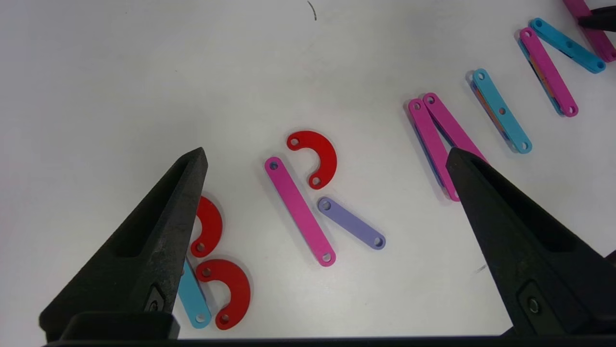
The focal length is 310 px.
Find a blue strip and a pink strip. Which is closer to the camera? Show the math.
Blue strip: pixel (548, 34), depth ≈ 40.6 cm
Pink strip: pixel (276, 171), depth ≈ 33.7 cm
Comparison: 33.7 < 40.6
Closer to the camera: pink strip
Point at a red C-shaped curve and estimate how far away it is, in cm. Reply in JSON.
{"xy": [306, 139], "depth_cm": 35.5}
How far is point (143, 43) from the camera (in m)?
0.353
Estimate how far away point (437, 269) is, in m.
0.355
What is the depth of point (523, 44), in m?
0.406
